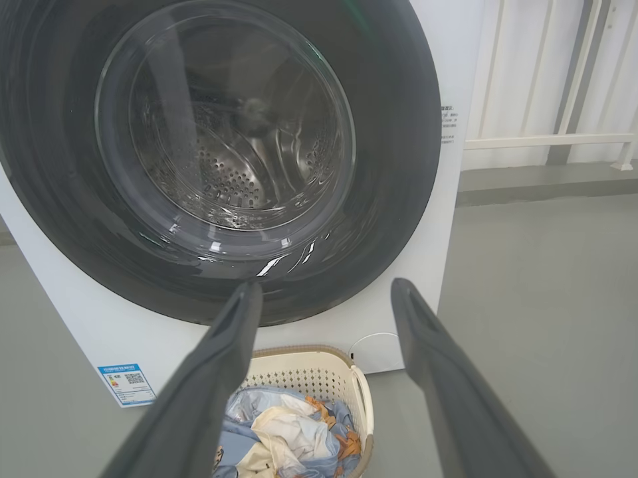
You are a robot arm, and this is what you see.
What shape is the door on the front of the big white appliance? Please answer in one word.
Round
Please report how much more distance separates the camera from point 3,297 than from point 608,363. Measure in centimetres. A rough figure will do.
~33 centimeters
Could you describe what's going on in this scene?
A white front-loading washing machine with a big dark-rimmed door stands on a grey floor, with a cream basket of crumpled fabric in front of it. Two grey gripper fingers reach in from the bottom of the view, and a white railing is visible at the upper right.
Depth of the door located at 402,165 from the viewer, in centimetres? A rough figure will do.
~37 centimeters
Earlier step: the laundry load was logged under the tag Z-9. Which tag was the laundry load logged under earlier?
The laundry load was logged under the tag Z-9.
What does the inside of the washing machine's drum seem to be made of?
Shiny perforated metal
